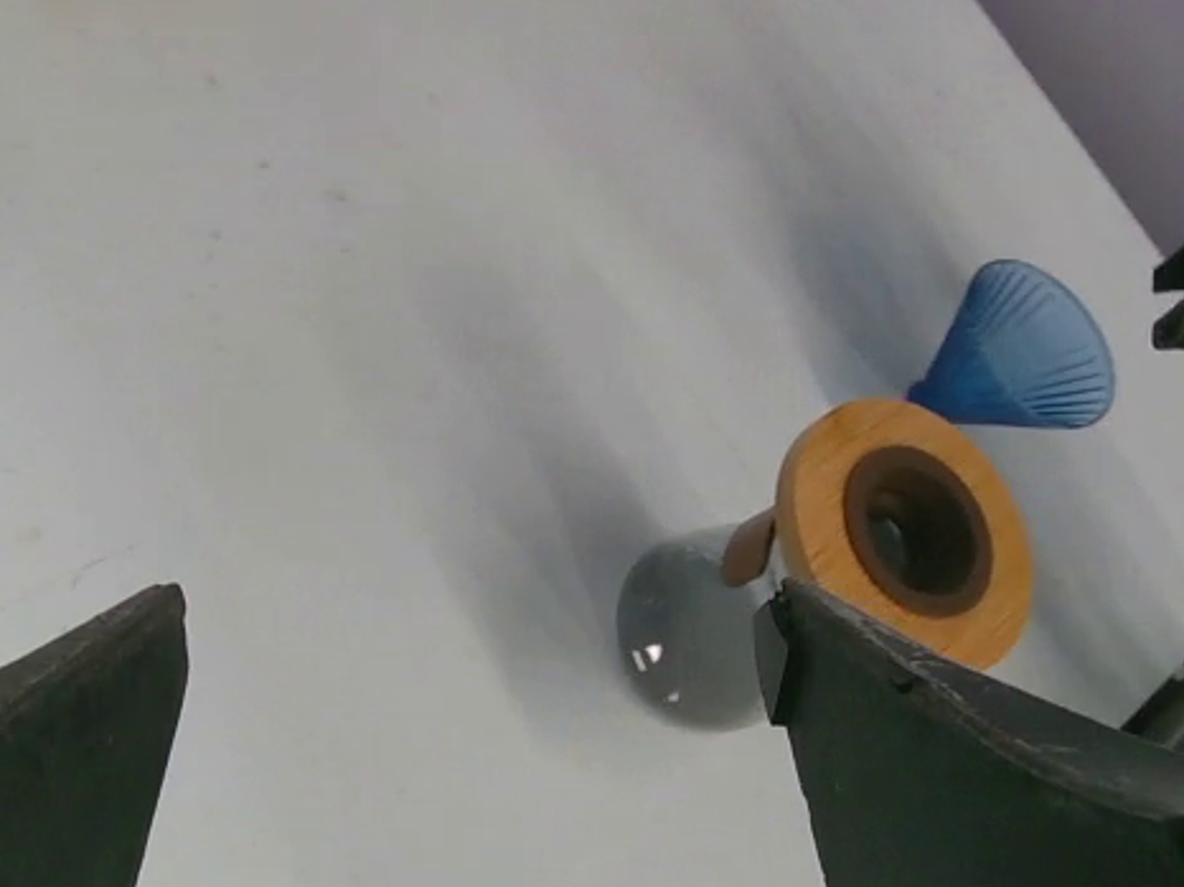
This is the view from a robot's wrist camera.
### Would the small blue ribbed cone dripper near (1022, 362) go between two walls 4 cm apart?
No

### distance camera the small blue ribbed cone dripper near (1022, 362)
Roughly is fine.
53 cm or so.

